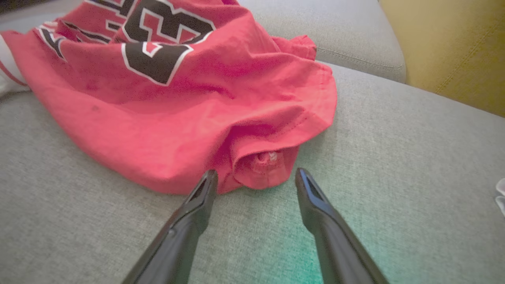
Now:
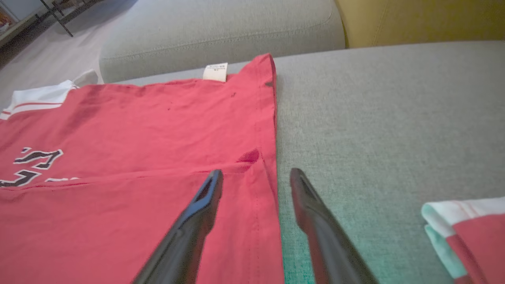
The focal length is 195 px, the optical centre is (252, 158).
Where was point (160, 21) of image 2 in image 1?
[262, 12]
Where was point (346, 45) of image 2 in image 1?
hidden
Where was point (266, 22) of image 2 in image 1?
[352, 48]
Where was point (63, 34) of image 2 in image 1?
out of view
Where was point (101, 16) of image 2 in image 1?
out of view
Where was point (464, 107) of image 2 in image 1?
out of view
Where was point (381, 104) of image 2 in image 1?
[463, 122]
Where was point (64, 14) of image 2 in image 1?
out of view
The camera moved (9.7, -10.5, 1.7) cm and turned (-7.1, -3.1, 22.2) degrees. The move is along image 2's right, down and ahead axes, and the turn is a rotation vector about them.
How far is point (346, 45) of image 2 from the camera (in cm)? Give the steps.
In image 1: hidden, so can't triangulate
Estimated depth ≈ 38.9 cm
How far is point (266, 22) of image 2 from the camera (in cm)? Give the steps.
In image 1: (352, 48)
Lens distortion: small
With the camera's turn undone = (352, 48) rotated by (7.1, 3.1, -22.2) degrees = (315, -26)
Parallax in x = 315 - 266 = 49 px
Pixels from centre = 315 - 252 = 63 px
Depth = (focal length × move right - pixels from centre × move ahead) / parallax = (195 × 9.7 - 63 × 1.7) / 49 = (1891.5 - 107.1) / 49 = 1784.4 / 49 = 36.4 cm
